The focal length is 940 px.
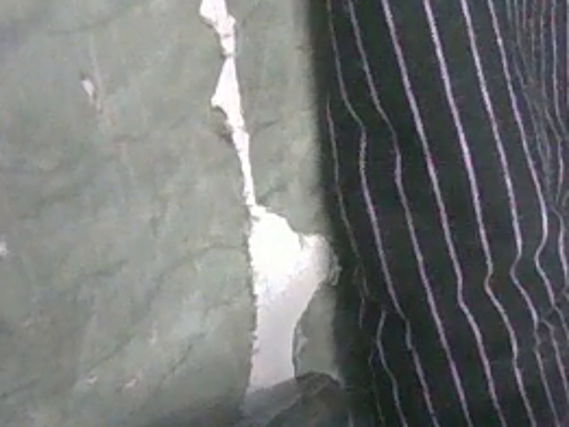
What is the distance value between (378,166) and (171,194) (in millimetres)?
29

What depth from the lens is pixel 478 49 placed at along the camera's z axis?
127mm

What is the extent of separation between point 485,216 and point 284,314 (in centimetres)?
3.3

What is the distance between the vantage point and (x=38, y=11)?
4.13 inches

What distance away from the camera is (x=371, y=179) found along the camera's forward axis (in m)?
0.135

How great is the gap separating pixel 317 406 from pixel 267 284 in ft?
0.061

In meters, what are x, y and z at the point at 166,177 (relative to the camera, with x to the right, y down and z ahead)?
(-0.013, -0.004, 0.121)

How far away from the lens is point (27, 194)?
0.109m

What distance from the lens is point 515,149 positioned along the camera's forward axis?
0.133 m

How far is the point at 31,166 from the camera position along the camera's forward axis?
10.9 cm

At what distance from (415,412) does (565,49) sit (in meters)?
0.066

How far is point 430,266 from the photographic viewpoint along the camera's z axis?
0.448 ft

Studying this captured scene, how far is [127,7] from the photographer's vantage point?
0.112 m

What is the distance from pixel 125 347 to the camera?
0.404ft

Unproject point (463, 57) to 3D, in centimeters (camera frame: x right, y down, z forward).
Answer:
(2.4, -2.1, 12.6)

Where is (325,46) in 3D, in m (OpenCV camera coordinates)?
(0.006, -0.023, 0.133)

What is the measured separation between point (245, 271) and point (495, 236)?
0.118ft

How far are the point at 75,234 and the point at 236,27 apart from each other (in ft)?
0.105
